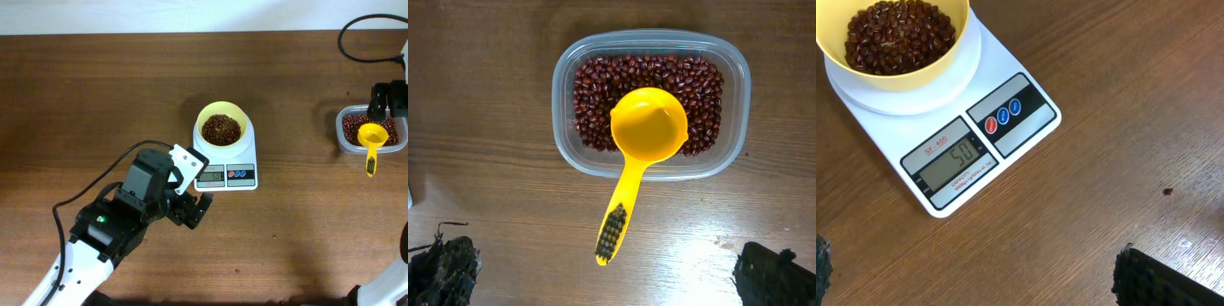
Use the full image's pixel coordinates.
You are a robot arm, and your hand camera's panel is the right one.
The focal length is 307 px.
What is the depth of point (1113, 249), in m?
0.27
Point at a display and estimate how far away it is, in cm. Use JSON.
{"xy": [949, 163], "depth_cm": 26.7}
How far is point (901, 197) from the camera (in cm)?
27.4
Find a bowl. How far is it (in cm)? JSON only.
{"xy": [902, 78], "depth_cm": 21.8}
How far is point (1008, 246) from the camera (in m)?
0.27
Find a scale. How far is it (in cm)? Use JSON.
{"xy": [887, 102], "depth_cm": 26.2}
